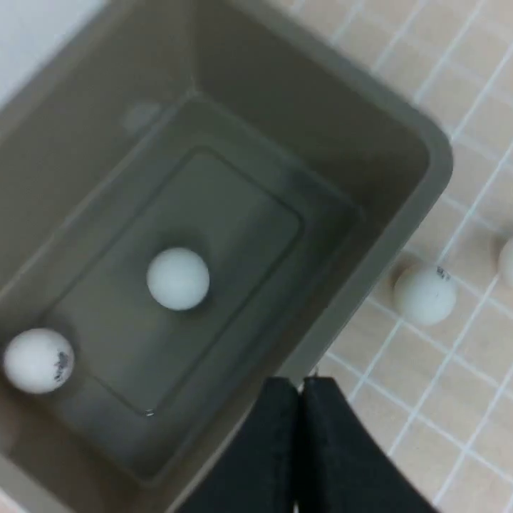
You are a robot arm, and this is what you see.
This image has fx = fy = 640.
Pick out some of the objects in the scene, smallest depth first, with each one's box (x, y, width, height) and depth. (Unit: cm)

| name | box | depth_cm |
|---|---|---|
| white ball | [3, 328, 72, 66] | 37.7 |
| white ball | [147, 247, 62, 64] | 39.7 |
| white ball | [393, 266, 64, 60] | 41.6 |

